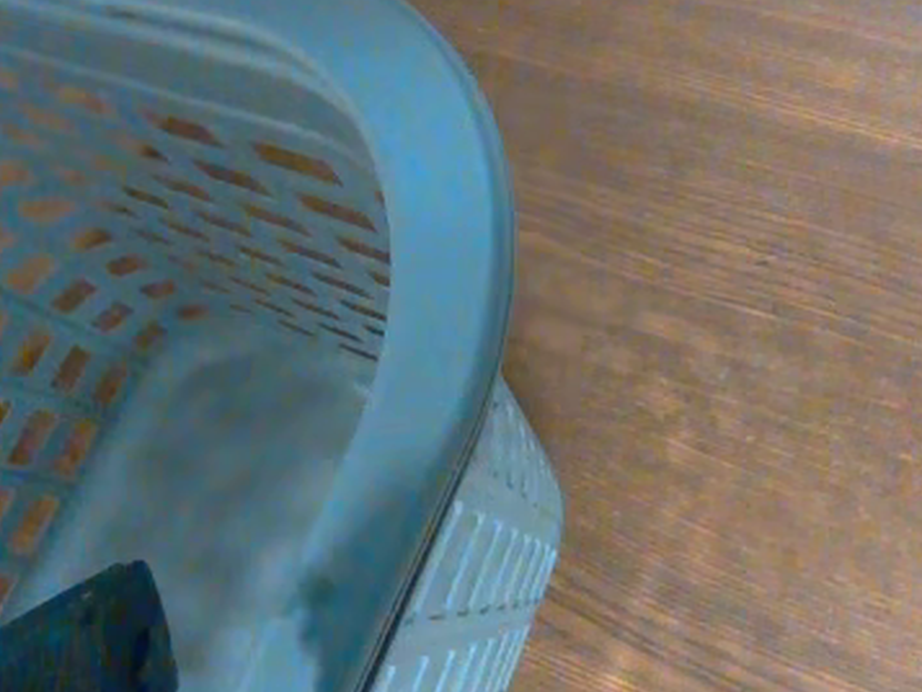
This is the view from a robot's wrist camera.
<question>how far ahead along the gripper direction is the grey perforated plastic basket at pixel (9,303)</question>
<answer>About 9.1 in, forward only.</answer>
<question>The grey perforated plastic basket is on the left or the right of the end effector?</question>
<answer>Going by the photo, left.</answer>
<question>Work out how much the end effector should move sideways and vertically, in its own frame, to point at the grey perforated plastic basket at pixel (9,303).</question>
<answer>Go 9.2 in left and 2.9 in down.</answer>
